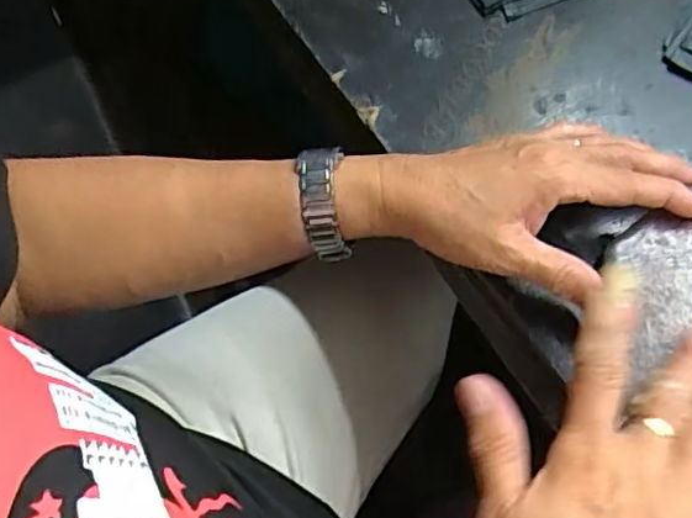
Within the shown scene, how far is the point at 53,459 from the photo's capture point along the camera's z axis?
0.762 feet

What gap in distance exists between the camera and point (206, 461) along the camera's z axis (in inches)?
14.43

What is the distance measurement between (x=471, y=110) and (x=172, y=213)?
0.184 metres

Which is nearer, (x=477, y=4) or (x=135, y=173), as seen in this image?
(x=135, y=173)

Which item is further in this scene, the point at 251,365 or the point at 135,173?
the point at 251,365

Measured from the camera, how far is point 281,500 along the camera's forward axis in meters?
0.389

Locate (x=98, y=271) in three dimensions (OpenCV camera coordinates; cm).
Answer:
(-12.2, 0.4, 36.3)

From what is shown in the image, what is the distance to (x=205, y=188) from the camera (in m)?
0.360

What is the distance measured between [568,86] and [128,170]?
255mm

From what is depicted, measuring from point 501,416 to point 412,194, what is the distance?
0.365 feet

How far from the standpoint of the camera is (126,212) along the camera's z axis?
1.171 ft

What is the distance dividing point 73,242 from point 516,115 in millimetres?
252

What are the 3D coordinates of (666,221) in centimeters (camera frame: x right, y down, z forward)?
(16.5, -2.0, 33.9)

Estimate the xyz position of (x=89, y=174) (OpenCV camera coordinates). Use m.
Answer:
(-0.128, -0.045, 0.362)

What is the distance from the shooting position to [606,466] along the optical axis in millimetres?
271

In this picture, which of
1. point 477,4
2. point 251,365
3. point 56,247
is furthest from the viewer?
point 251,365

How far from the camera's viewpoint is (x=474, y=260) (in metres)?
0.337

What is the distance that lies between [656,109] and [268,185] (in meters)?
0.232

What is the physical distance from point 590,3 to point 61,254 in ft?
1.140

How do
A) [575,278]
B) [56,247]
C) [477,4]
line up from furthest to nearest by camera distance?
[477,4], [56,247], [575,278]

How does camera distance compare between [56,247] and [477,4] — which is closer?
[56,247]

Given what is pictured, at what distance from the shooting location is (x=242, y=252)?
1.197 ft

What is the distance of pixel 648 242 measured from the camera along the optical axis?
339mm
